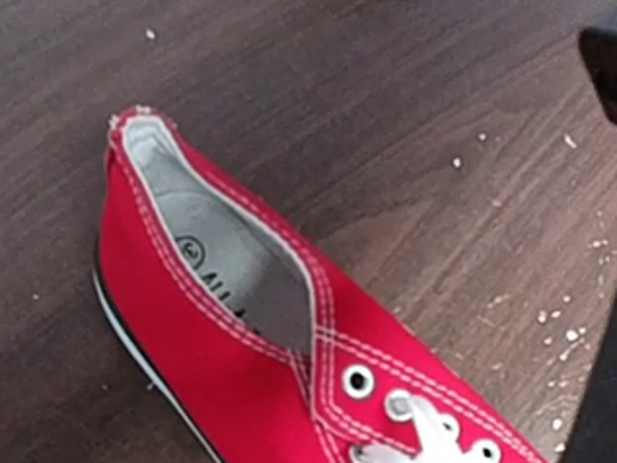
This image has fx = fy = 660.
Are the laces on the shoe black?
No, they're white.
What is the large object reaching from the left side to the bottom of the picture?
It is a red canvas sneaker.
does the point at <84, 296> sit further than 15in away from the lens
No
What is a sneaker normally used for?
It is worn on the foot for walking and casual wear.
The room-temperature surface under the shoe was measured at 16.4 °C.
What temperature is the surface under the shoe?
16.4 °C
